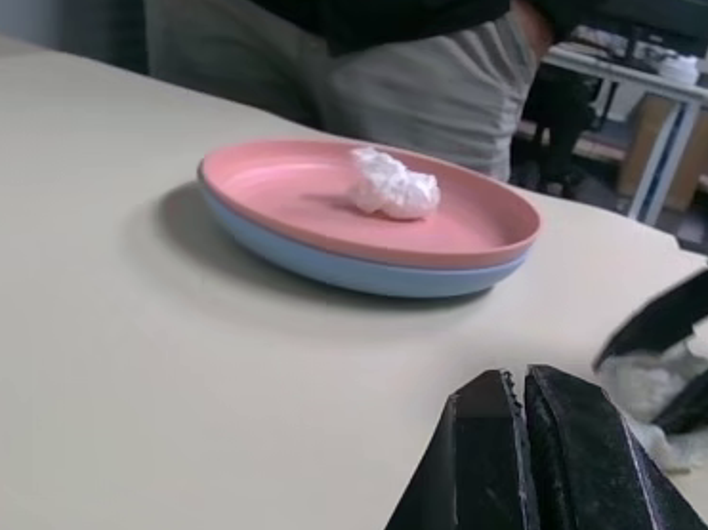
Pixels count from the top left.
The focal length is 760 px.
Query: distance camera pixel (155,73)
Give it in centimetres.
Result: Pixel (155,73) has a depth from the camera of 89.4 cm.
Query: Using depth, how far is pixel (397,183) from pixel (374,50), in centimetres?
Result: Pixel (397,183) and pixel (374,50) are 38.4 cm apart.
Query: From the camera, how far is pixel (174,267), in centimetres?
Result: The estimated depth of pixel (174,267) from the camera is 38.1 cm.
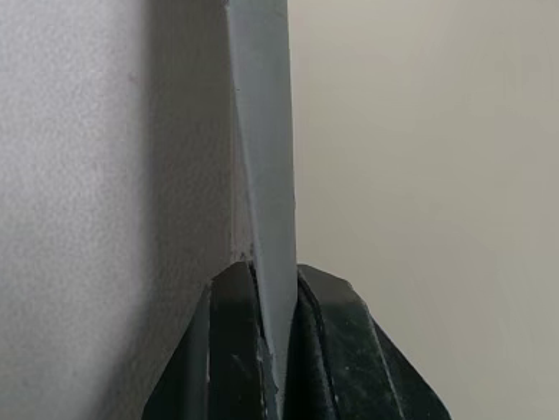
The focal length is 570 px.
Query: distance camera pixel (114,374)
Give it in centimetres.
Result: Pixel (114,374) has a depth from the camera of 8.7 cm.
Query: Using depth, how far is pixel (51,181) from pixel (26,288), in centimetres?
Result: Pixel (51,181) and pixel (26,288) are 2.2 cm apart.
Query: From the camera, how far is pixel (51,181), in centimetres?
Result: The estimated depth of pixel (51,181) from the camera is 10.3 cm.
